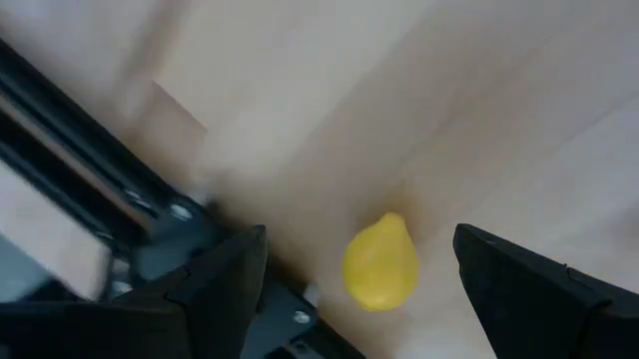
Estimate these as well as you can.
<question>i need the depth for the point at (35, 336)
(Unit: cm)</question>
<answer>3.8 centimetres</answer>
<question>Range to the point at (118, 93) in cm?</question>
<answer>19.7 centimetres</answer>
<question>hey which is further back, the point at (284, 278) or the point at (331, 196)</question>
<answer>the point at (284, 278)</answer>
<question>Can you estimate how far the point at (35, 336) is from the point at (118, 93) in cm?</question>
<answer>19.8 centimetres</answer>
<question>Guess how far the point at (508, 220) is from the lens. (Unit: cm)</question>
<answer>17.4 centimetres</answer>
